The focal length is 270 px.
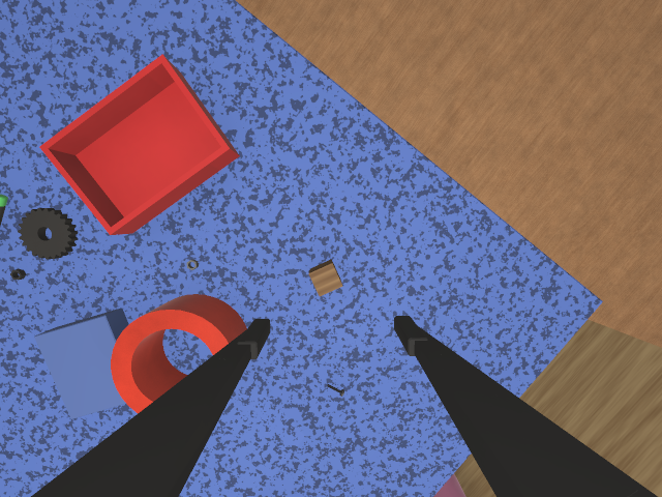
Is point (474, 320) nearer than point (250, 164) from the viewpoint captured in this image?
No

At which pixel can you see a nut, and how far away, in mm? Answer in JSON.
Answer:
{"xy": [196, 264], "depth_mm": 275}

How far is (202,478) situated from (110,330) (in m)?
0.20

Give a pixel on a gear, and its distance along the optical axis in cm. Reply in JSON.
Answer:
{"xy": [39, 238], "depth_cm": 26.5}

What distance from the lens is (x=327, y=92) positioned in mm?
264

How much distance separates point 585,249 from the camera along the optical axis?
101.0 centimetres

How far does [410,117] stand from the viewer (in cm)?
93.8

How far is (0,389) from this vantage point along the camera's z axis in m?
0.29

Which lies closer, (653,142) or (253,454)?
(253,454)

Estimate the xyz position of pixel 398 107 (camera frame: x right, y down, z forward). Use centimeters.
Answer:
(23.8, -49.5, 93.3)

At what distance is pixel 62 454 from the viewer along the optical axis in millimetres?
300

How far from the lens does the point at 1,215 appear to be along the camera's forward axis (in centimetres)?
26.4

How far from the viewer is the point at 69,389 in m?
0.27

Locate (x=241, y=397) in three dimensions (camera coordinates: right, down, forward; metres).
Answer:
(-0.100, 0.166, 0.298)

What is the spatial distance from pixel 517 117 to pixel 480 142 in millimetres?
155

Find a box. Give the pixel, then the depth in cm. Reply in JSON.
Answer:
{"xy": [84, 361], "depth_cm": 26.4}

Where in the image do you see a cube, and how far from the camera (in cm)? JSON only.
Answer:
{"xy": [325, 278], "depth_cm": 26.0}

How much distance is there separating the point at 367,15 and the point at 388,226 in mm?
982

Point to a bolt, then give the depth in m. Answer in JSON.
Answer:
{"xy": [340, 391], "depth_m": 0.296}

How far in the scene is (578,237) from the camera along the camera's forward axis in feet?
3.29

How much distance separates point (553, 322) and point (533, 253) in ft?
0.28

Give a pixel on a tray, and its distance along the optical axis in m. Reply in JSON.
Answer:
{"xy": [140, 148], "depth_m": 0.262}

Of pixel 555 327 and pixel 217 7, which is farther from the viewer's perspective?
pixel 555 327
